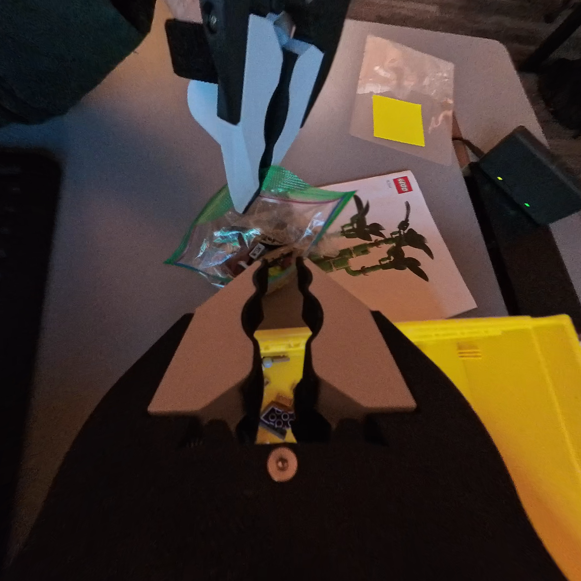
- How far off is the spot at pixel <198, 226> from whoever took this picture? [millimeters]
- Maybe 184 millimeters.
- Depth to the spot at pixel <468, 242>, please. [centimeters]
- 33.8 centimeters from the camera.
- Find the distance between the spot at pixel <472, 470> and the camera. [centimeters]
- It's roughly 5.4 centimeters from the lens.
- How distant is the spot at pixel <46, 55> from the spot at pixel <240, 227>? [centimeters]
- Straight line: 19.6 centimeters.
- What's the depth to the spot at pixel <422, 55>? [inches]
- The camera is 16.5 inches from the spot at pixel <422, 55>.
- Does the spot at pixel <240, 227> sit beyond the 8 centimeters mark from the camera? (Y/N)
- Y
